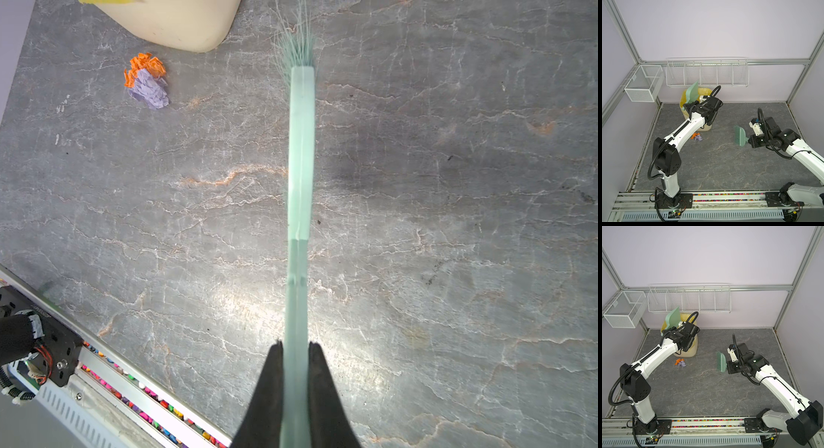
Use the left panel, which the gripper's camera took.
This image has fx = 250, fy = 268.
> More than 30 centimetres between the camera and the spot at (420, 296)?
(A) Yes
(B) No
B
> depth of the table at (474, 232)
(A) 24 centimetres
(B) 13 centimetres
A
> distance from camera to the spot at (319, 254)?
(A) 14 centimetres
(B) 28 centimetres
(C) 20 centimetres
B
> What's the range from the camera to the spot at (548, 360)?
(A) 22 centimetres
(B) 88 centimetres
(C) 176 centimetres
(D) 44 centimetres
A
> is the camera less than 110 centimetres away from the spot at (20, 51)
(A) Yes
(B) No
A
